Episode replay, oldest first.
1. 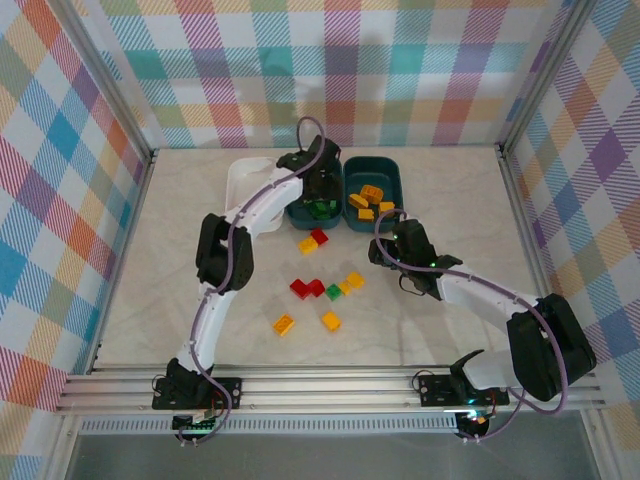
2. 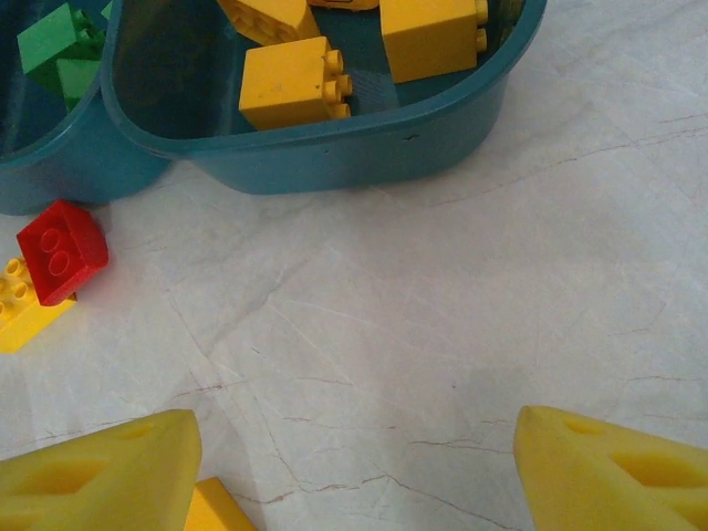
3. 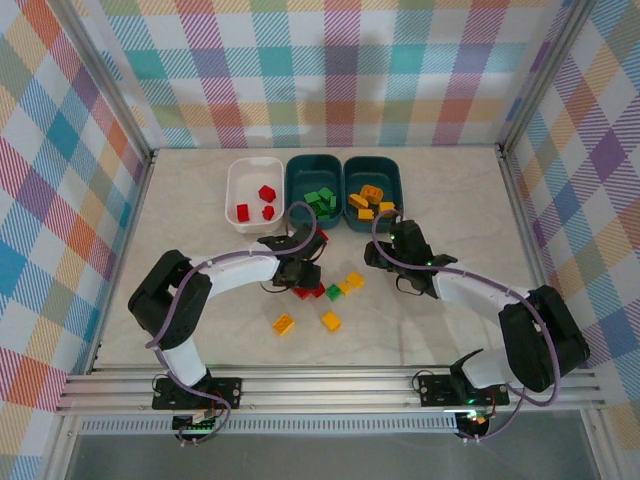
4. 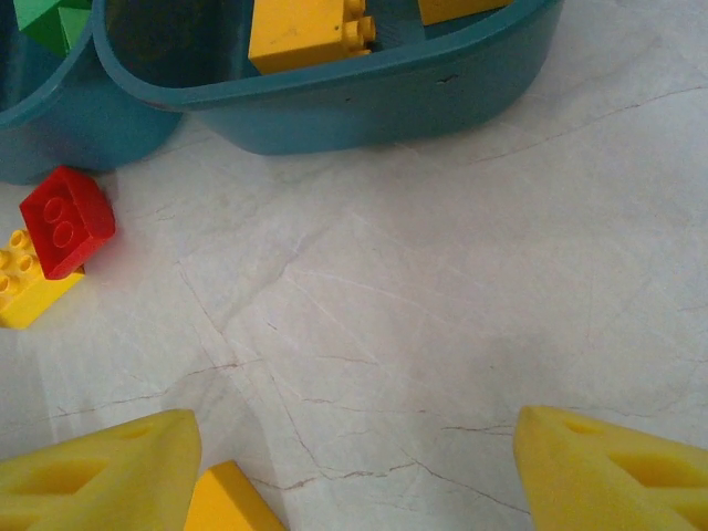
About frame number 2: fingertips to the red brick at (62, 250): 19.7 cm
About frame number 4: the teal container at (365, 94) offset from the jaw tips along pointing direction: 7.1 cm
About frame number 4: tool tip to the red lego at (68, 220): 18.4 cm
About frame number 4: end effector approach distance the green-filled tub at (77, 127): 11.9 cm
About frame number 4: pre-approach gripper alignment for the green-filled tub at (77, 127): left 11.5 cm, then up 4.5 cm
